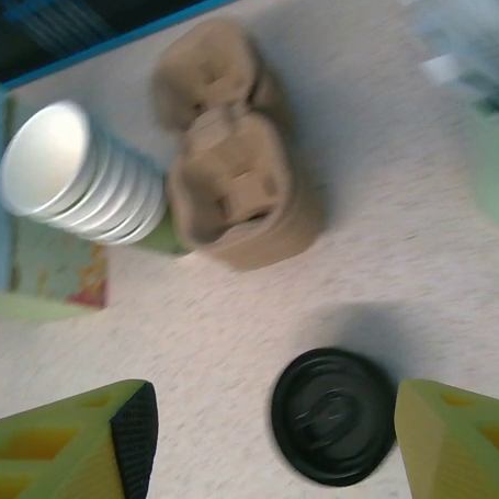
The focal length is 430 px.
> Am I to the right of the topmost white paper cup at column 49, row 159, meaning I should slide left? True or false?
True.
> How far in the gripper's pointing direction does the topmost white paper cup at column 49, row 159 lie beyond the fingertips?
10.8 inches.
